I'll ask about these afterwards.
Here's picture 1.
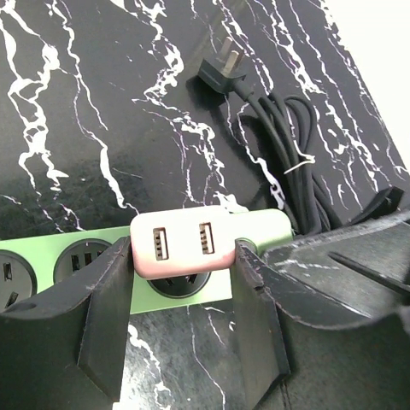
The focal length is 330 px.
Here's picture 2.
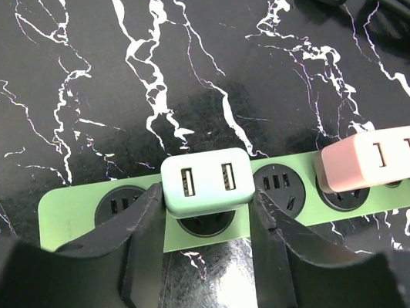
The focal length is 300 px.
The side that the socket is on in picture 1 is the left.
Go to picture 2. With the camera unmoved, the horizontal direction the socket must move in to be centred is right.
